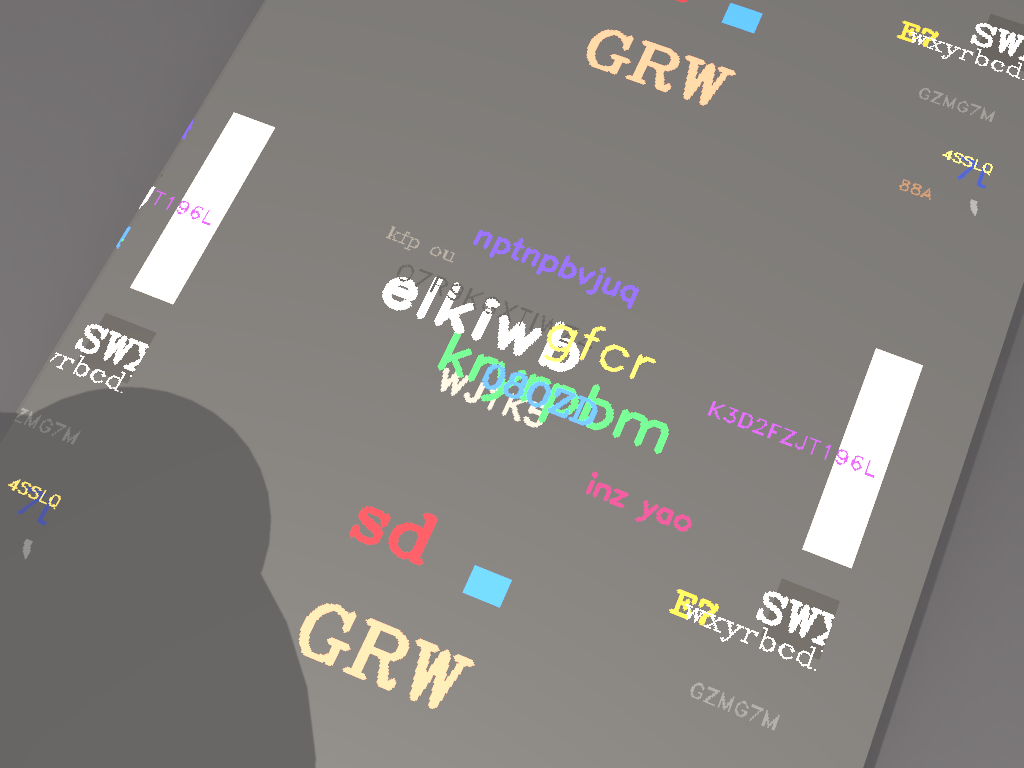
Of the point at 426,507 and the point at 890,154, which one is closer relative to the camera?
the point at 426,507

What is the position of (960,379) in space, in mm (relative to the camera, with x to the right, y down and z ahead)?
(74, -1, 282)

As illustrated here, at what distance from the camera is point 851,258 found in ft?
0.96

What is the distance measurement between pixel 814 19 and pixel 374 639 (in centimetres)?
14.0

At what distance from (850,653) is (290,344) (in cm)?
10.2

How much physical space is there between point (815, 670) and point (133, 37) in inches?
6.79

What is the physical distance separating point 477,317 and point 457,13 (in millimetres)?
63

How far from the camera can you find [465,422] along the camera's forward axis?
0.28 m

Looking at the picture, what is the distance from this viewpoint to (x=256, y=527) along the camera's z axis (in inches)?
10.59

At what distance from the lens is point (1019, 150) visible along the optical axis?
0.30 meters

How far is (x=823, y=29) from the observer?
31.3cm

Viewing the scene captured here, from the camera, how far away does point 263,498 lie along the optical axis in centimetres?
27.1

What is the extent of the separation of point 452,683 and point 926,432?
0.09m

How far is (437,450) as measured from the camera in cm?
27.5

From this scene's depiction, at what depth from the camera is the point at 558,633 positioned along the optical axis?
262 millimetres

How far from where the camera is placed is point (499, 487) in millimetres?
272

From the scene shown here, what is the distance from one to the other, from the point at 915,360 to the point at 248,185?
117mm

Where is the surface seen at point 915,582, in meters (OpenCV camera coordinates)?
(0.063, 0.031, 0.267)

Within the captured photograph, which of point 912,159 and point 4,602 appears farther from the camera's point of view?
point 912,159

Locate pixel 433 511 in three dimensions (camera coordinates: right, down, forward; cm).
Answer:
(-1.2, 2.0, 27.1)
